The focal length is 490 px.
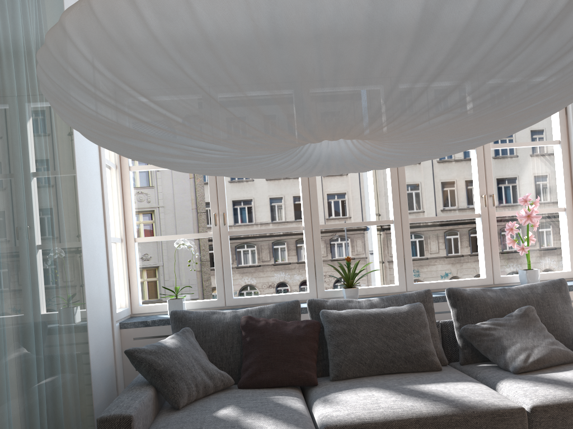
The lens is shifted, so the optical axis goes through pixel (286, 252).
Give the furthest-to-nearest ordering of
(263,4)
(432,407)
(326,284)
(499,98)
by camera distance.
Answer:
(326,284)
(432,407)
(499,98)
(263,4)

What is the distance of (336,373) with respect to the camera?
2.82 meters

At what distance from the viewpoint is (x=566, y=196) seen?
387 centimetres

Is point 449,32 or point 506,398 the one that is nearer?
point 449,32

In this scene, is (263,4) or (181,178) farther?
(181,178)

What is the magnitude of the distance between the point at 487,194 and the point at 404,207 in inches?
26.1

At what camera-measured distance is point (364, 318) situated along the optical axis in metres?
2.98

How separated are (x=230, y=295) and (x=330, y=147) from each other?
7.72 feet

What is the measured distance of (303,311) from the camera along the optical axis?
134 inches

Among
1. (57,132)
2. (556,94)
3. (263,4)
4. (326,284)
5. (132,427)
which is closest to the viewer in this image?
(263,4)

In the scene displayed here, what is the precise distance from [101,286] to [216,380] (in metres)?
0.92

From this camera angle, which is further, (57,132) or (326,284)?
(326,284)

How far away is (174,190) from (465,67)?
6131cm

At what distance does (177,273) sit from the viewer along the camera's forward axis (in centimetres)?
5999

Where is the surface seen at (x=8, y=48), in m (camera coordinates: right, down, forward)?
(-1.12, -0.82, 1.99)

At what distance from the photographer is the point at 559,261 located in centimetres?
4660

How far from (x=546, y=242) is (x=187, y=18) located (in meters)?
52.7

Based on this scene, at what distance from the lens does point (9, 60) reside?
2.00 meters

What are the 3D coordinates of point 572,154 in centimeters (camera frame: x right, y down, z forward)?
(222, -76, 385)

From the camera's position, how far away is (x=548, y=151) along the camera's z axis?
47290mm

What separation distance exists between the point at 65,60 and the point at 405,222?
3.15 m

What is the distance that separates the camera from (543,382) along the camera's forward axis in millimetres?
2509

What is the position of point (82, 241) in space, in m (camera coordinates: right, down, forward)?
(-1.11, -0.06, 2.70)
